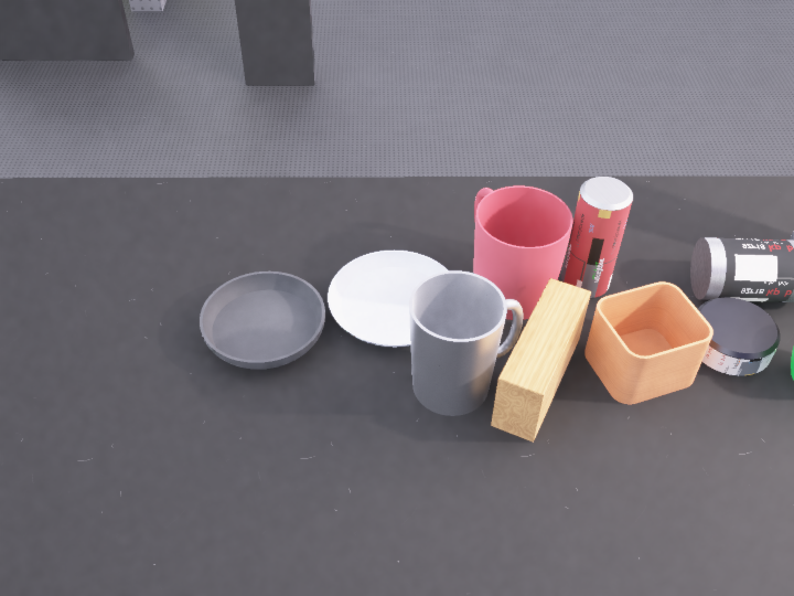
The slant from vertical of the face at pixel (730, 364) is 0°.
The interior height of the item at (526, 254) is 11 cm.
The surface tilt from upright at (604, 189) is 90°.
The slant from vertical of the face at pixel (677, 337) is 0°.
